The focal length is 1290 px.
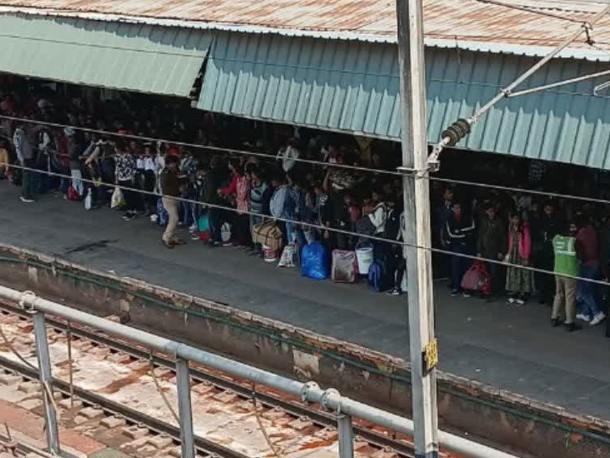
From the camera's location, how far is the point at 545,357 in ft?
50.8

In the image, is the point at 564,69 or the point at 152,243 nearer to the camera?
the point at 564,69

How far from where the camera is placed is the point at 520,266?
1528 cm

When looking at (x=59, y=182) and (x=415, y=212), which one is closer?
(x=415, y=212)

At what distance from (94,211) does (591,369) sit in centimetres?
1115

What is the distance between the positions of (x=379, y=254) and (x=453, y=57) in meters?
3.52

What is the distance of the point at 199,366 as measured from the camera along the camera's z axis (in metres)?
17.2

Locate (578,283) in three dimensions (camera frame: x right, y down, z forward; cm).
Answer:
(343, 68, 1615)

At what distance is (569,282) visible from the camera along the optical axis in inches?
626

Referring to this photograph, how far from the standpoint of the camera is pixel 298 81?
56.5 feet

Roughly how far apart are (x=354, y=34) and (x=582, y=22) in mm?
4813

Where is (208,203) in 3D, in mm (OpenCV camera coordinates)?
(-1467, -380, 19763)

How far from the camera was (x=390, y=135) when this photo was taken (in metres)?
16.0

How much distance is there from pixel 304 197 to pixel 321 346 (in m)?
2.90

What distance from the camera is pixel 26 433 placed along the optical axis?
14.6 m

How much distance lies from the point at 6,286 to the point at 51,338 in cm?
380

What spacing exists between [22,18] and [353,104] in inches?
294

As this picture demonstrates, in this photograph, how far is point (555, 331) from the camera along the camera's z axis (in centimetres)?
1624

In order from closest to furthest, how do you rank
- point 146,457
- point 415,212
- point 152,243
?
point 415,212 < point 146,457 < point 152,243

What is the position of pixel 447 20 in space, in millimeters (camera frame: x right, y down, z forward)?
(1904, -2782, 17286)

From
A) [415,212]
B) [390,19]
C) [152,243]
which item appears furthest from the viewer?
[152,243]

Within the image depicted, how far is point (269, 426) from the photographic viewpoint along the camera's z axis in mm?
15084
